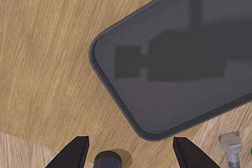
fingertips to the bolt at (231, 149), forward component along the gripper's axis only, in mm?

Approximately 103 millimeters.

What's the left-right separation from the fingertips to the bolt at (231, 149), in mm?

167 millimeters to the right.

